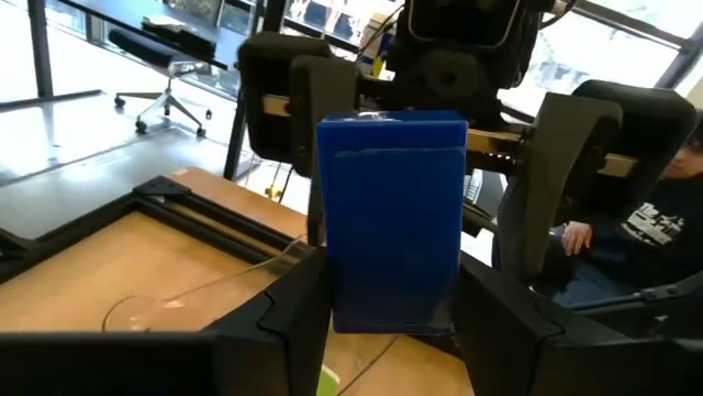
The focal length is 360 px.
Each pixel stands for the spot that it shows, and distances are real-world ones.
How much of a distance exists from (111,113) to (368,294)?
9.944 feet

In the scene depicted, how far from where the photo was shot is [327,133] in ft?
0.269

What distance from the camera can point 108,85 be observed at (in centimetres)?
274.6

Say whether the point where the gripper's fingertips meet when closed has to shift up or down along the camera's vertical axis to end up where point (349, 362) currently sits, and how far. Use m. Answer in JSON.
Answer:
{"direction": "down", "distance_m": 0.178}

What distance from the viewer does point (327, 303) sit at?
90mm

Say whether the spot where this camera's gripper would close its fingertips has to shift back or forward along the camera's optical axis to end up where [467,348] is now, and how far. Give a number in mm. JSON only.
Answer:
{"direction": "back", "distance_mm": 23}

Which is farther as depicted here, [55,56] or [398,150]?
[55,56]

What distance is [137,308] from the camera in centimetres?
40.2

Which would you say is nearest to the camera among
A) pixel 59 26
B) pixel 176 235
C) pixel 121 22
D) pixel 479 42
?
pixel 479 42

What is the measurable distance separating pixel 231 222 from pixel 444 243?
52.1 cm

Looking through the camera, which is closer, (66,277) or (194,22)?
(66,277)

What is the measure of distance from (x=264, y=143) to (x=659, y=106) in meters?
0.171

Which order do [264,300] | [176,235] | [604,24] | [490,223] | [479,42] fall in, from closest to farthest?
[264,300] < [479,42] < [176,235] < [490,223] < [604,24]

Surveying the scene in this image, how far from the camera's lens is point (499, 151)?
0.526 ft

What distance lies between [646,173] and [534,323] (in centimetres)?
12.7

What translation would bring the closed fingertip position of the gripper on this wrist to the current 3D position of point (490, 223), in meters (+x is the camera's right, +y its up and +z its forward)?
(0.283, -0.029, 0.658)

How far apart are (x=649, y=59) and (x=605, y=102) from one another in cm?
360.6

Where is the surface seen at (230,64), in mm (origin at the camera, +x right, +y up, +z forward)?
(-559, 615, 1588)

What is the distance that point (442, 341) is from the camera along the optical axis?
1.633ft

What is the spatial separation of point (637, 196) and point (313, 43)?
0.508 feet

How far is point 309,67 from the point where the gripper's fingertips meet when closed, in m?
0.086

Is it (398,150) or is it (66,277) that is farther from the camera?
(66,277)

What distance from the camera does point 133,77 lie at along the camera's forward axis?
3016 millimetres

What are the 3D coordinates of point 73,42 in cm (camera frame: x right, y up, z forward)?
(-256.5, 144.8, 320.3)

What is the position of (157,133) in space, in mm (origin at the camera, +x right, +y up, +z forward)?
(-1386, 477, 2483)

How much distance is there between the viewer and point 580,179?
14.3 centimetres

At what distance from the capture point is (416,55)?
0.164 meters
